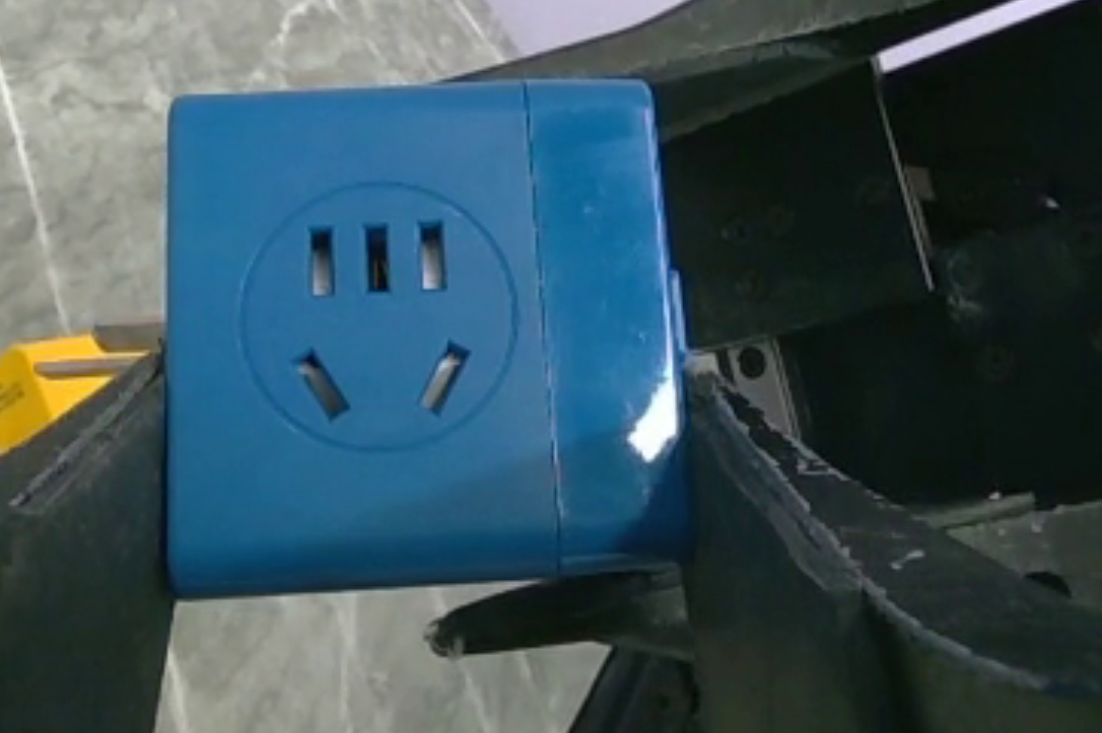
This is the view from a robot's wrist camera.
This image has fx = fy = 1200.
- Is the breadth of the blue cube plug at [424, 345] smaller than 9.4 cm?
A. No
B. Yes
- B
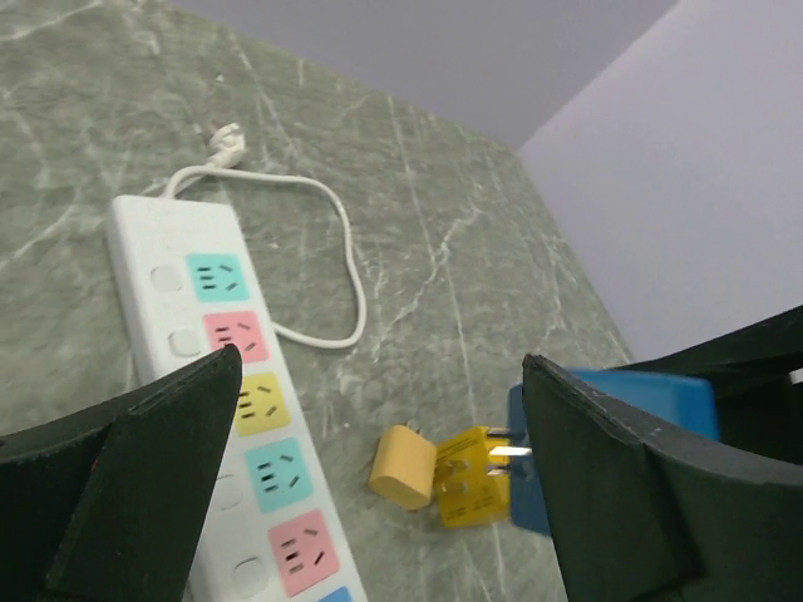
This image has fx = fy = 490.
- Is the breadth of the orange two-prong plug at [403, 473] smaller than 2 cm?
A. No
B. Yes
- A
